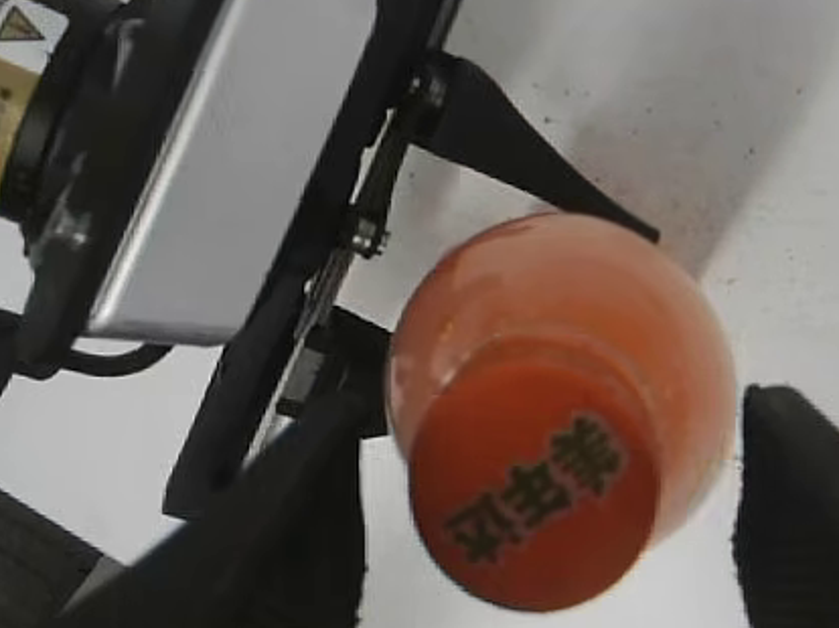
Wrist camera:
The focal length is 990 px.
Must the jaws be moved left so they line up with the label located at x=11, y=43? yes
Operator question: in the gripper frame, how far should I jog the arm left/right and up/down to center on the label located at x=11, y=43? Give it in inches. It's 4.2 inches left and 1.2 inches up.
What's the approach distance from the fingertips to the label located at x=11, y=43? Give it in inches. I'd say 4.1 inches.
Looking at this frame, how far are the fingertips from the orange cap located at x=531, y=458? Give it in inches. The gap is 0.4 inches.
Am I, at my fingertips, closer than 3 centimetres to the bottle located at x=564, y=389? yes
